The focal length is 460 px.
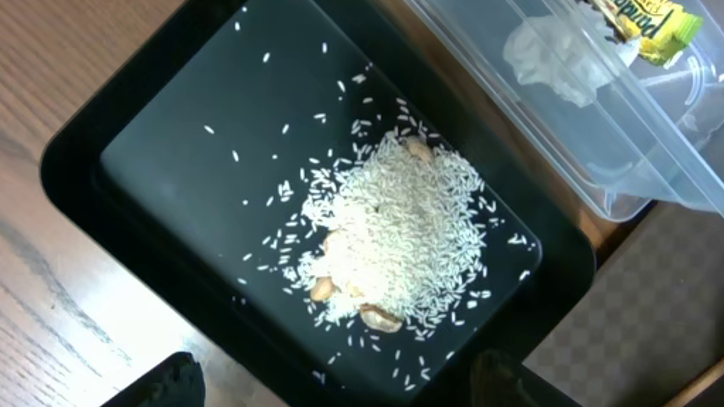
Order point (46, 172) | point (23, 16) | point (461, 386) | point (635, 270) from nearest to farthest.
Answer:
point (46, 172), point (23, 16), point (461, 386), point (635, 270)

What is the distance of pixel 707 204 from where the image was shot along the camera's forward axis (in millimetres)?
227

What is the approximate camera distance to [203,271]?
274 millimetres

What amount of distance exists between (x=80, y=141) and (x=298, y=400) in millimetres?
190

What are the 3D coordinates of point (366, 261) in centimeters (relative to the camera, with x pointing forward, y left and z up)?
(29.0, -0.2, -3.7)

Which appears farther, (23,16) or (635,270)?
(635,270)

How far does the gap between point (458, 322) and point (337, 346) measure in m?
0.081

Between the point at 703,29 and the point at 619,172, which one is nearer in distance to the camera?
the point at 619,172

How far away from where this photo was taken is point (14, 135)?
25.1 cm

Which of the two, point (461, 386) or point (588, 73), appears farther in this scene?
point (461, 386)

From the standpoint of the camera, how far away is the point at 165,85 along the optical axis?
0.854 feet

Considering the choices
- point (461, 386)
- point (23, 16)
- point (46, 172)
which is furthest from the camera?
point (461, 386)

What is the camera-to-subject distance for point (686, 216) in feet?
1.079

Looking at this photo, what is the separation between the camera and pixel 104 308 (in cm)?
26.7

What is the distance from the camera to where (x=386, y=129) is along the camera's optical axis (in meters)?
0.287

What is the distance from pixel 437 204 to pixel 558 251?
0.281 ft

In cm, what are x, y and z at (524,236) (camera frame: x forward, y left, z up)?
(31.1, -10.7, -2.2)

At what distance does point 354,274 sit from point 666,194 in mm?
178

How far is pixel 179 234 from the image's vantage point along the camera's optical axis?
27.0 cm

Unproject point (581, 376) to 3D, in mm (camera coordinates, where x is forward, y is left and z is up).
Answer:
(325, -152, -120)

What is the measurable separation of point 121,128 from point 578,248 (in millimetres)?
283

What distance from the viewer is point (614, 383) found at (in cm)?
33.0

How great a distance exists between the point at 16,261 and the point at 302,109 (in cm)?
19.1
